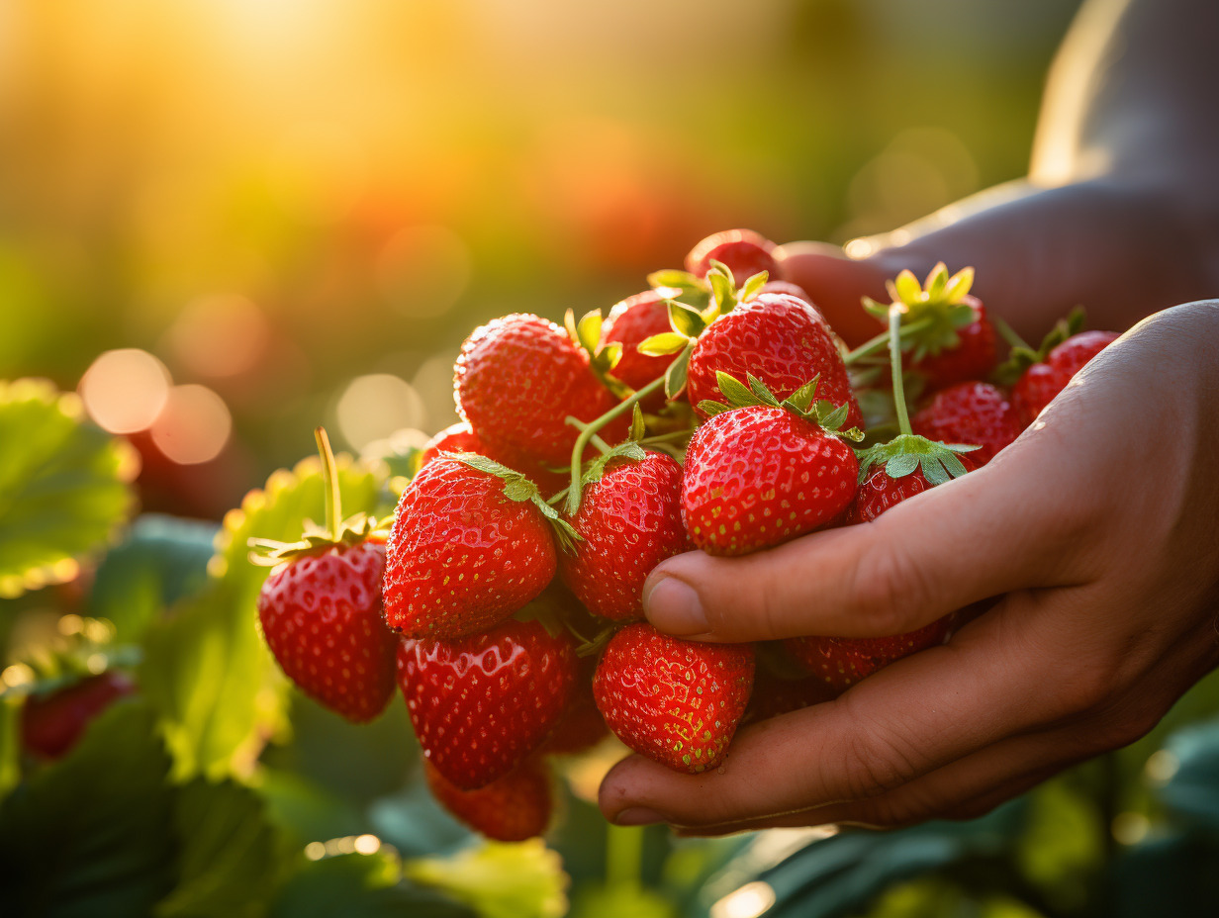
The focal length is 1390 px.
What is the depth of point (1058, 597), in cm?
25.2
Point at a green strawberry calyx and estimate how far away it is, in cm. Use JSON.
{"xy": [790, 404], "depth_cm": 25.1}
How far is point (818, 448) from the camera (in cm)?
24.5
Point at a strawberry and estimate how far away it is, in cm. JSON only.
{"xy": [330, 608], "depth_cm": 27.2}
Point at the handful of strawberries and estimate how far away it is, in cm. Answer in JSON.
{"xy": [631, 499], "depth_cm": 25.6}
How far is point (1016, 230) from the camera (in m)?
0.393
